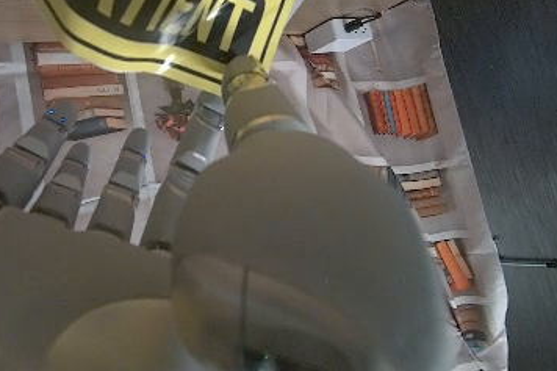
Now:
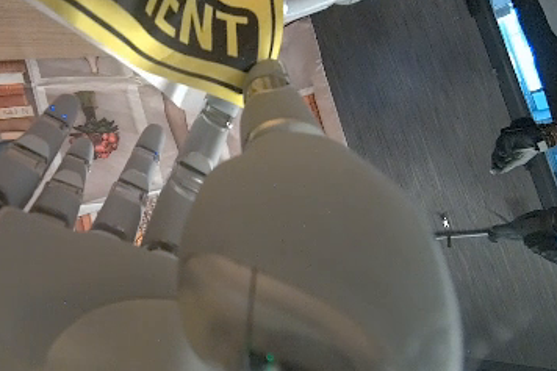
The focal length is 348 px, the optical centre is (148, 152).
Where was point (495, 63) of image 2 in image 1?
out of view
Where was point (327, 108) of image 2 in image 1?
[443, 101]
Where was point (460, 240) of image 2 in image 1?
out of view
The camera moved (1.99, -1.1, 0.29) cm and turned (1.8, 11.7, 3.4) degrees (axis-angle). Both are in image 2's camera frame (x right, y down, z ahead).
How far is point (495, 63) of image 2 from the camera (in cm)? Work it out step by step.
In image 1: out of view, so can't triangulate
Depth by eye ≈ 155.4 cm
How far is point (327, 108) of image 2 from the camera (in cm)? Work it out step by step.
In image 1: (443, 101)
Lens distortion: small
Without the rotation = (443, 101) rotated by (-1.8, -11.7, -3.4) degrees = (334, 105)
Disparity in x = 334 - 327 = 7 px, too small to triangulate
Depth by eye ≈ 100.7 cm
